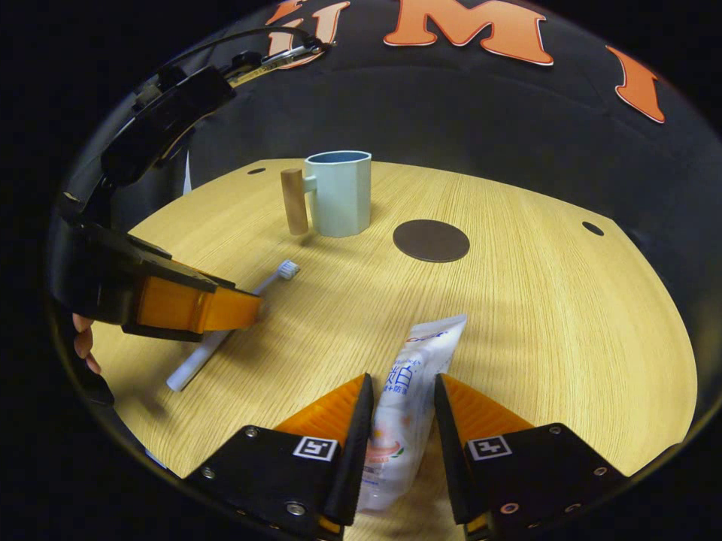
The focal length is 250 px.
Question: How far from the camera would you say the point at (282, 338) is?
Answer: The depth is 16.3 cm.

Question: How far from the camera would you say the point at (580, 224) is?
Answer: The depth is 30.4 cm.

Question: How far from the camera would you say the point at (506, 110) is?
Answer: The depth is 30.3 cm.

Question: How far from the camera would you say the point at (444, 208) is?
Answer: The depth is 32.3 cm.

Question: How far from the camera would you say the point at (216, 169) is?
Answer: The depth is 65.7 cm.

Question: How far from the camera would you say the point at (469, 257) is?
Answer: The depth is 22.9 cm.

